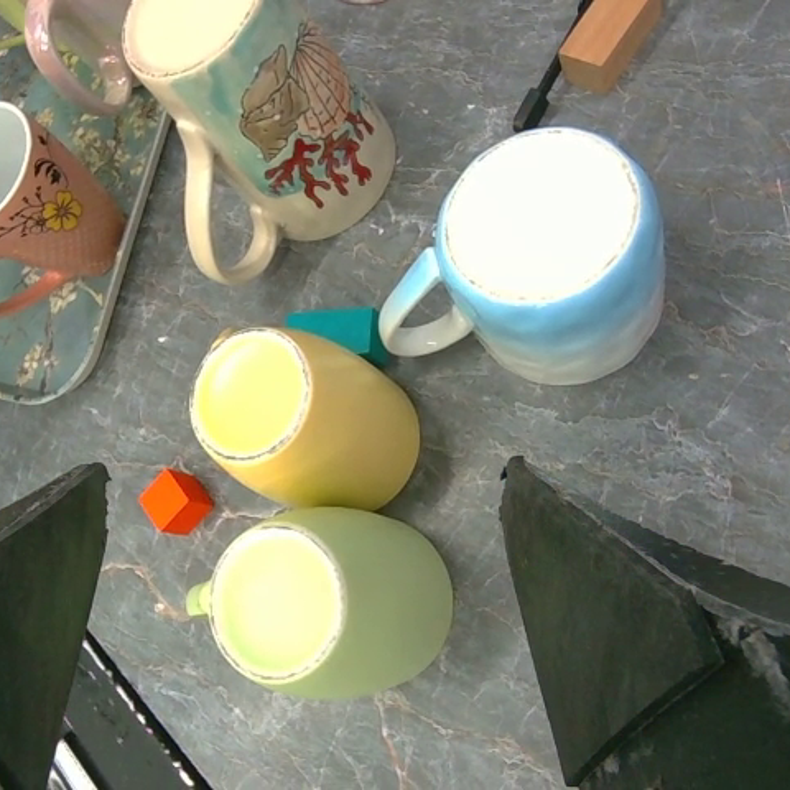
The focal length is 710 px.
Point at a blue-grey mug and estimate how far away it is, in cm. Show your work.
Position in the image: (543, 255)
Edges: (436, 232), (664, 277)
Span in pixels = sqrt((664 - 436)^2 + (277 - 232)^2) = 232 px
Real span ≈ 8.8 cm
Distance = focal length * real span / span in pixels = 710 * 8.8 / 232 = 26.9 cm
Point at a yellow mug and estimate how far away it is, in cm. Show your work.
Position in the image: (302, 415)
Edges: (268, 495), (341, 348)
Span in pixels = sqrt((341 - 268)^2 + (495 - 348)^2) = 164 px
Real span ≈ 6.9 cm
Distance = focal length * real span / span in pixels = 710 * 6.9 / 164 = 29.9 cm
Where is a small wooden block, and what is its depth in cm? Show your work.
Position in the image: (176, 502)
Edges: (153, 525), (197, 480)
Span in pixels = sqrt((197 - 153)^2 + (525 - 480)^2) = 63 px
Real span ≈ 3.3 cm
Distance = focal length * real span / span in pixels = 710 * 3.3 / 63 = 37.2 cm
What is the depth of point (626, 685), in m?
0.09
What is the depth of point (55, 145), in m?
0.40
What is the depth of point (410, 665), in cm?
30.1
